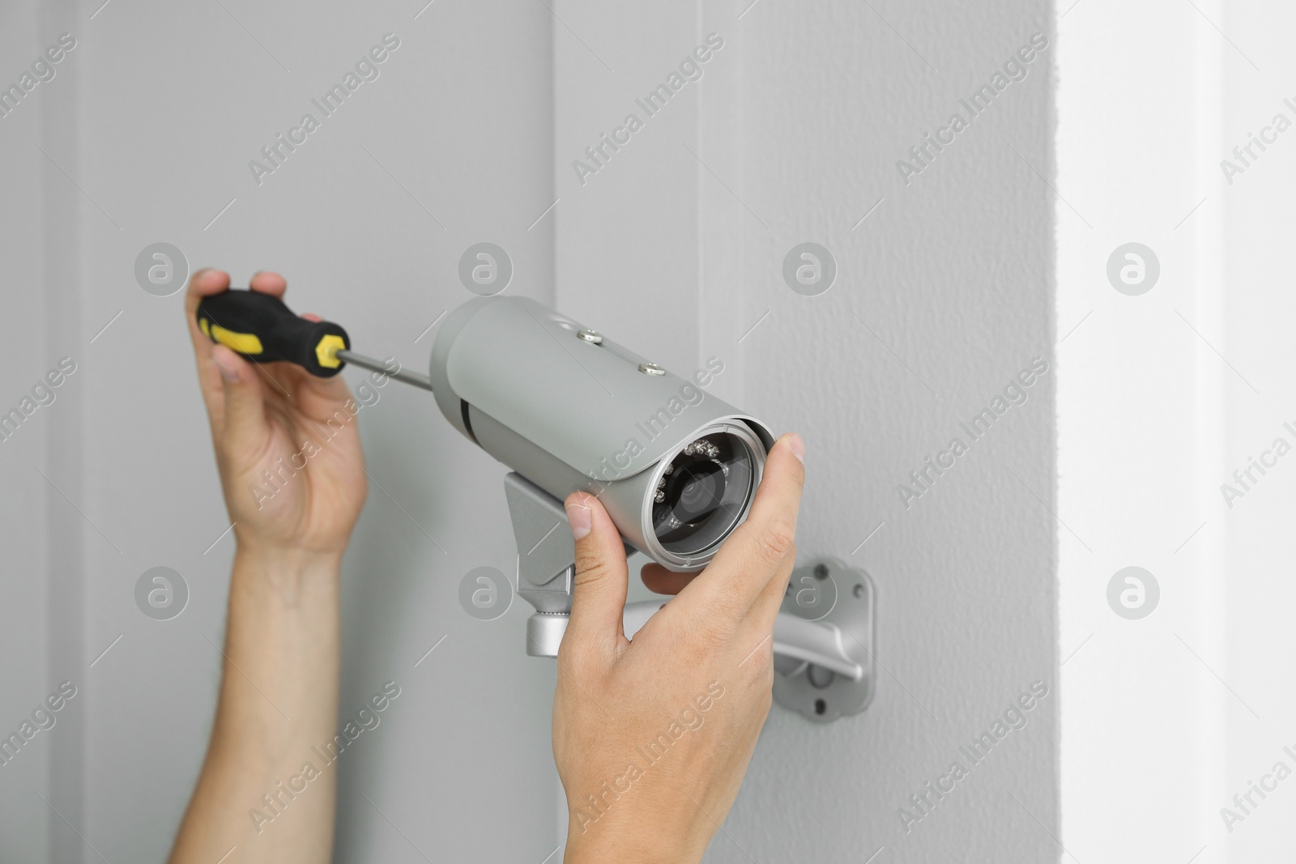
i wonder if the cctv camera at (600,427) is wider than 20 centimetres
Options: No | Yes
No
I need the width of the camera mounting bracket at (800,627).
Options: 4 centimetres | 2 centimetres | 1 centimetre | 7 centimetres
7 centimetres
Which is farther out, the metal screwdriver shaft at (385,369) or the camera lens at (703,492)?
Options: the camera lens | the metal screwdriver shaft
the metal screwdriver shaft
